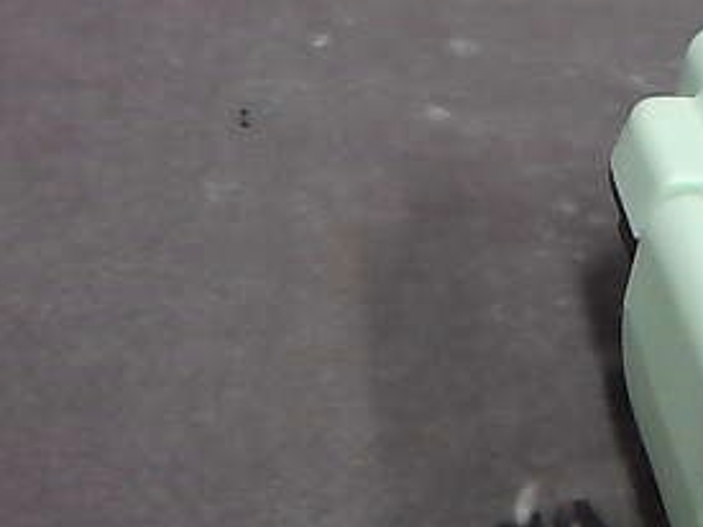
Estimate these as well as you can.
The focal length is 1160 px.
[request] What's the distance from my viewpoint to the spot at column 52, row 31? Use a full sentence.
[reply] The spot at column 52, row 31 appears at a camera distance of 52.3 centimetres.
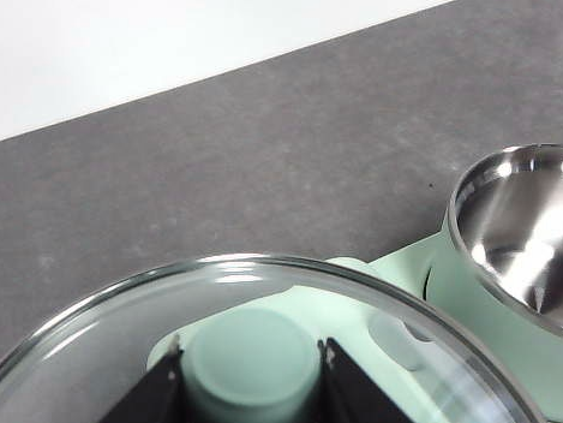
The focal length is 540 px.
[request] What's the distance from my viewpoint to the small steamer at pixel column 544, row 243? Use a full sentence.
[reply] The small steamer at pixel column 544, row 243 appears at a camera distance of 40.0 centimetres.
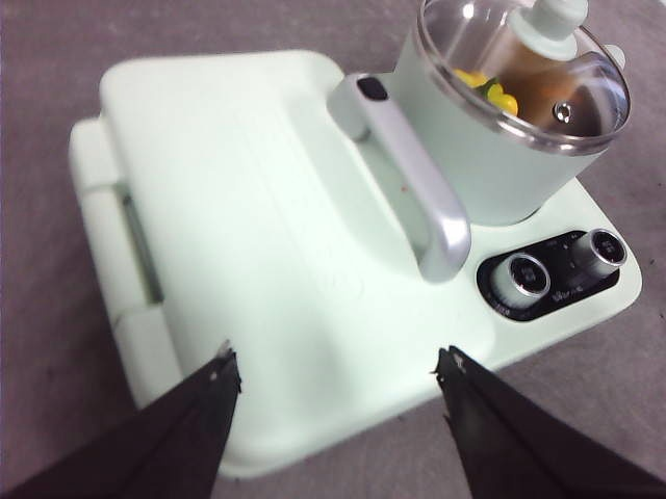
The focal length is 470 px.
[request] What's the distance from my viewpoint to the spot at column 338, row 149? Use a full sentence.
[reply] The spot at column 338, row 149 appears at a camera distance of 30.6 centimetres.
